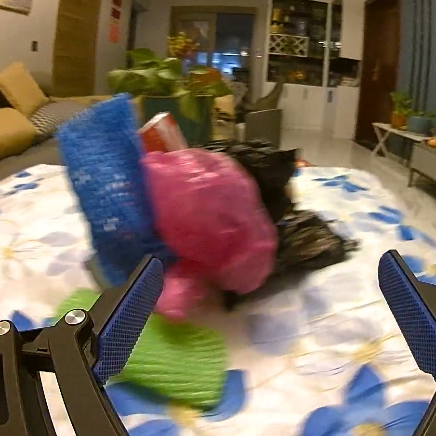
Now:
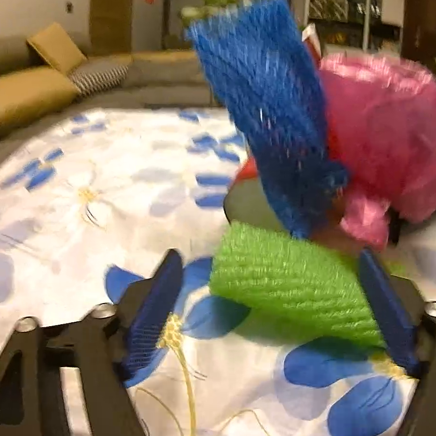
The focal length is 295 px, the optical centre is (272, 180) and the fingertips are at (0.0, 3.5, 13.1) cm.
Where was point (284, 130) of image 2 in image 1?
[116, 216]
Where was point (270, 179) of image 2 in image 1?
[107, 257]
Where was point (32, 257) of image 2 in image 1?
out of view
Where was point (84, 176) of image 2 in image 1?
[7, 238]
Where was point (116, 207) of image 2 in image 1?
[25, 265]
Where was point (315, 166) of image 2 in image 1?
[141, 247]
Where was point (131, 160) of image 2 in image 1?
[45, 223]
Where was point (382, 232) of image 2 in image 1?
[185, 305]
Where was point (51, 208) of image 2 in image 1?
out of view
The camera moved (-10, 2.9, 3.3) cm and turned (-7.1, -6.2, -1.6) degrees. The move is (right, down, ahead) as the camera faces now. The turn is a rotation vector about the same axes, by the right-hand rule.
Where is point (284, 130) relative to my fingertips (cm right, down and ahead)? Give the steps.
In image 1: (116, 216)
Lens distortion: too large to triangulate
Depth by eye ≈ 16.2 cm
Right of the camera = (x − centre x) × depth ÷ focal length = (284 − 272) × 16.2 ÷ 295 = 0.7 cm
Down from the camera = (y − centre y) × depth ÷ focal length = (130 − 180) × 16.2 ÷ 295 = -2.7 cm
Offset = (right, down, depth) − fingertips = (0.7, -2.7, 16.2) − (0.0, 3.5, 13.1) = (0.7, -6.2, 3.1) cm
Between the fingers? no
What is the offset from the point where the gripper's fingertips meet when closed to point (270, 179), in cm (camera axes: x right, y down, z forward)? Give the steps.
In image 1: (107, 257)
Lens distortion: too large to triangulate
Depth by eye ≈ 16.7 cm
Right of the camera = (x − centre x) × depth ÷ focal length = (270 − 272) × 16.7 ÷ 295 = -0.1 cm
Down from the camera = (y − centre y) × depth ÷ focal length = (179 − 180) × 16.7 ÷ 295 = -0.1 cm
Offset = (right, down, depth) − fingertips = (-0.1, -0.1, 16.7) − (0.0, 3.5, 13.1) = (-0.1, -3.6, 3.6) cm
Between the fingers? no
